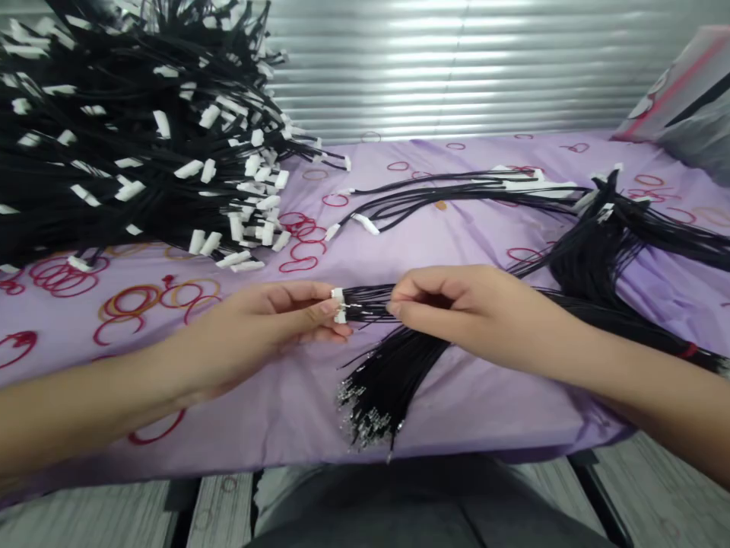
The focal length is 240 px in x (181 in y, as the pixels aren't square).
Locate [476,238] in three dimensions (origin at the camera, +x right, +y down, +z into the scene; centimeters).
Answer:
(13.0, -5.5, 27.9)

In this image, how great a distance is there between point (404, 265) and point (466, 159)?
0.33 metres

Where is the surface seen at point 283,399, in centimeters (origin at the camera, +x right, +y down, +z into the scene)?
(-5.6, 11.5, 16.6)

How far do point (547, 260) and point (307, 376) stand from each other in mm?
267

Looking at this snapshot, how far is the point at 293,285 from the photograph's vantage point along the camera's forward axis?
0.17 metres

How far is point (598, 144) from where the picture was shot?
0.45m

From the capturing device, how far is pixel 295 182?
0.38 m

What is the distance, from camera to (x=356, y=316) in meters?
0.17

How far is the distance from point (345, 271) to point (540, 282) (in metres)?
0.20

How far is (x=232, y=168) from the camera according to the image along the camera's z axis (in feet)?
0.87

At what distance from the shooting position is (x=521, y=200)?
1.080 feet

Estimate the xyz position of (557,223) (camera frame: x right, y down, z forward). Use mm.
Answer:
(237, -82, 294)

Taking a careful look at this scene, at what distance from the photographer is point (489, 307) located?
11.8 centimetres

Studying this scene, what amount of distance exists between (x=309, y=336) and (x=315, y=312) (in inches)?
1.66

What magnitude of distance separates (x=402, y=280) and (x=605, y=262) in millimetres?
237

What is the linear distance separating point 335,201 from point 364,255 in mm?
138

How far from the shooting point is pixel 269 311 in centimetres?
15.0

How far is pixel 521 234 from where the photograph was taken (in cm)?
28.2
